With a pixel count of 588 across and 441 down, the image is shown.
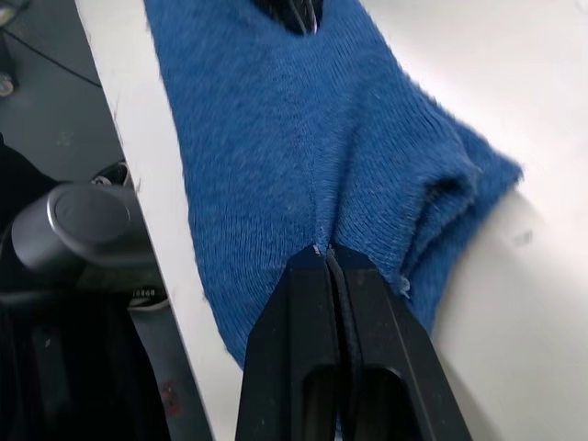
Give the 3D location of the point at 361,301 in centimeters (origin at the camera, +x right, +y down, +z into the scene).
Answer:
(1.3, 1.6, 6.9)

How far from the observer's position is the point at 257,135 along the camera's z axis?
0.122 metres

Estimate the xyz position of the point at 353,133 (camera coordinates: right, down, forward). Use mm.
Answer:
(18, -26, 109)

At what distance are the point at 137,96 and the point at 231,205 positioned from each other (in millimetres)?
80

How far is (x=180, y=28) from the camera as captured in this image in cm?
14.5

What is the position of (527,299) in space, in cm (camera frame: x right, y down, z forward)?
(6.1, 2.1, 9.3)

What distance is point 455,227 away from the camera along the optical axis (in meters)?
0.093

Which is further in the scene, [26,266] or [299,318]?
[26,266]

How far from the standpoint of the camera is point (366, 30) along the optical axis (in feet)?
0.406

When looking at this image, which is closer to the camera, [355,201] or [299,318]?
[299,318]

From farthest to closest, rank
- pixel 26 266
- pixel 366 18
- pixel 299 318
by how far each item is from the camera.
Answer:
pixel 26 266
pixel 366 18
pixel 299 318

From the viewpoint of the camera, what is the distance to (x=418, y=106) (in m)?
0.104

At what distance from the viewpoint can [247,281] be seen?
0.103 meters

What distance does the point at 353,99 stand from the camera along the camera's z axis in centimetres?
11.4

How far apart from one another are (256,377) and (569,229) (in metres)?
0.091

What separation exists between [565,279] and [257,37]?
0.129 metres

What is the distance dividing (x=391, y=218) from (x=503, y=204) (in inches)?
1.37

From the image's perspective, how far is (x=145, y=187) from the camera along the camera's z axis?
137mm

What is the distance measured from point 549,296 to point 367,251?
0.049 m

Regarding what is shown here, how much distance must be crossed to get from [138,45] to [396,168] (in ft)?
0.454

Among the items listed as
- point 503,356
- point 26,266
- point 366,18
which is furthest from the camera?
point 26,266

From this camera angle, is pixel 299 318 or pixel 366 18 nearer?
pixel 299 318

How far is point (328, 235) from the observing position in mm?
97
